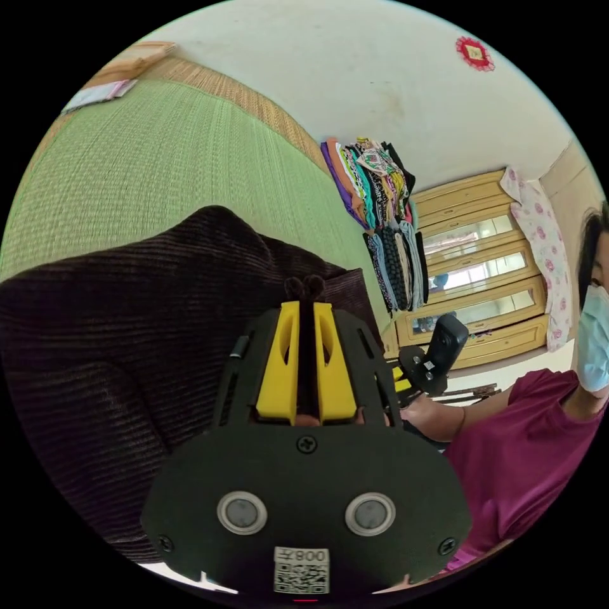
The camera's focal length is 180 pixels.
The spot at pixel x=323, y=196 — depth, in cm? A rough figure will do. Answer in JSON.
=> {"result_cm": 62}
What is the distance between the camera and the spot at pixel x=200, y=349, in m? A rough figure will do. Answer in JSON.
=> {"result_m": 0.16}
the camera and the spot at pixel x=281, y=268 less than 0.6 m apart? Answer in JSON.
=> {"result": true}
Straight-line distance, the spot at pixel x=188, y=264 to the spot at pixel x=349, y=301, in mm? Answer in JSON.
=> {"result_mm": 349}
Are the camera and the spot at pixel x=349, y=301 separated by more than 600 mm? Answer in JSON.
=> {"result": false}
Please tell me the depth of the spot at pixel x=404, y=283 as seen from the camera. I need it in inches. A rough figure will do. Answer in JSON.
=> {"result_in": 36}
